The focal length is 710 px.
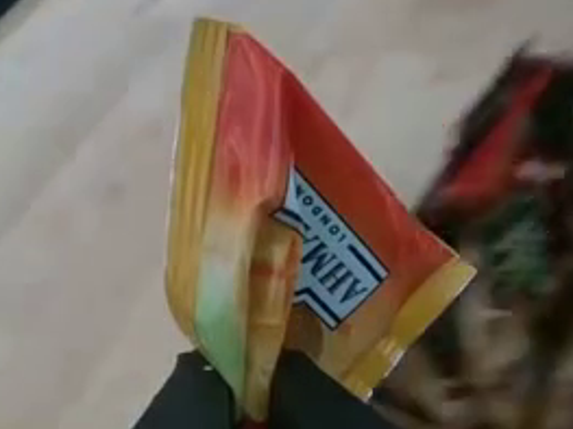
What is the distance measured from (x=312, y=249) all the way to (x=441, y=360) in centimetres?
12.6

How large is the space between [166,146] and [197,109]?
0.30 m

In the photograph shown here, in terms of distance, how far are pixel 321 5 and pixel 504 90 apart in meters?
0.23

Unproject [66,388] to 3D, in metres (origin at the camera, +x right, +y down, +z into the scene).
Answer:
(-0.094, 0.075, 0.290)

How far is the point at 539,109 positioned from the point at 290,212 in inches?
7.00

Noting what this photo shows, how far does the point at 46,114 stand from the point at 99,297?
0.535 feet

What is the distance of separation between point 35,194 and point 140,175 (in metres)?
0.06

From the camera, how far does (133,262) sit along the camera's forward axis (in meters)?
0.34

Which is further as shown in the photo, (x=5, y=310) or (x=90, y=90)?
(x=90, y=90)

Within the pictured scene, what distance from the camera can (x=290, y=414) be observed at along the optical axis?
0.271 ft

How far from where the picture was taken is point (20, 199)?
0.38m

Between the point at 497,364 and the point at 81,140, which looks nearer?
the point at 497,364

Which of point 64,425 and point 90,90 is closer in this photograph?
point 64,425

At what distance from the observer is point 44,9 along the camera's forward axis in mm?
525

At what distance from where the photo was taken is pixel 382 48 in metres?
0.43

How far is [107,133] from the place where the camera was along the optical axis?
409 millimetres

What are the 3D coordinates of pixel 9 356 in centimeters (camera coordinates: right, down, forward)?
(-12.6, 6.5, 30.5)

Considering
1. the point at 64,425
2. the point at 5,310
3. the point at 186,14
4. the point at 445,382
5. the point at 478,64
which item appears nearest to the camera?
the point at 445,382

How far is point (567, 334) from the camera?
0.22 m

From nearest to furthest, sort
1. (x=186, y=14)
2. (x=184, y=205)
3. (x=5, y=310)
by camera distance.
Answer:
(x=184, y=205) → (x=5, y=310) → (x=186, y=14)

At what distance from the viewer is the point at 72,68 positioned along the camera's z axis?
1.520 ft

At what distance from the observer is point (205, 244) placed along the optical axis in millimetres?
93

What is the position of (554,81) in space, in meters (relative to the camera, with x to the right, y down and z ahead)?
(0.089, -0.045, 0.258)
